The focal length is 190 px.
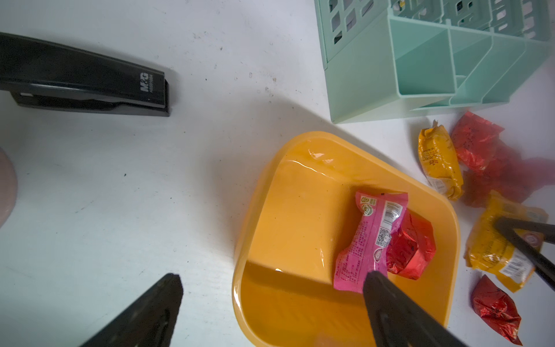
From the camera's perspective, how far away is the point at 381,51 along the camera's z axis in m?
0.17

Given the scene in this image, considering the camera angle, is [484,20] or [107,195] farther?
[484,20]

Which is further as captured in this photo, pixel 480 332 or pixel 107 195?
pixel 480 332

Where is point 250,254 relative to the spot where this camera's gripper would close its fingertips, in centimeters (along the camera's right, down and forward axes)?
(-2.5, 2.9, 10.3)

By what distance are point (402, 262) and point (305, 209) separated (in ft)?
0.40

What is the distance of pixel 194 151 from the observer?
18.6 centimetres

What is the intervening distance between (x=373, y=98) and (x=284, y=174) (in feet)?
0.36

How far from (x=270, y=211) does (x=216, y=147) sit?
0.08 meters

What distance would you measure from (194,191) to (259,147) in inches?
2.99

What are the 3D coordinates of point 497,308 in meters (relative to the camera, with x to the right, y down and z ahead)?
(0.345, 0.199, 0.300)

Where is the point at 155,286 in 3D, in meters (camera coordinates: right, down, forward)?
(-0.050, 0.045, 0.081)

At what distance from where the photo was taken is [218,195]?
0.627ft

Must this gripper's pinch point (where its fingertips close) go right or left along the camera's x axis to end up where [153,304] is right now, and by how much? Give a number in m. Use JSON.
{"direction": "left", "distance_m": 0.046}

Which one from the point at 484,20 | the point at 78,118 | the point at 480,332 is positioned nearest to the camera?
the point at 78,118

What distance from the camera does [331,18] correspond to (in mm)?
220

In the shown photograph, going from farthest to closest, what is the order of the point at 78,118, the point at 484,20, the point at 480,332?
the point at 480,332 → the point at 484,20 → the point at 78,118

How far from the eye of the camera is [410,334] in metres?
0.07

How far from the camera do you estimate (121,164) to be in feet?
0.54

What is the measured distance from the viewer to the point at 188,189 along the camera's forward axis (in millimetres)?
183

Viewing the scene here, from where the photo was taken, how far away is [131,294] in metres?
0.17

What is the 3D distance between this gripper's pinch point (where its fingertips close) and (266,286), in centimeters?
12.2

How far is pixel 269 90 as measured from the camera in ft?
0.70

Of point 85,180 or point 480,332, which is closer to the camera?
point 85,180

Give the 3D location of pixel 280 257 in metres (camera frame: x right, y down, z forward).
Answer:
(0.006, 0.087, 0.210)

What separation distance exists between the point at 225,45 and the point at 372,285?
8.82 inches

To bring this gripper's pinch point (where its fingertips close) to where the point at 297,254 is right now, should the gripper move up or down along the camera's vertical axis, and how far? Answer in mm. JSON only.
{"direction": "down", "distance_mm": 37}

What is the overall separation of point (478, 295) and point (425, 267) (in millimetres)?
215
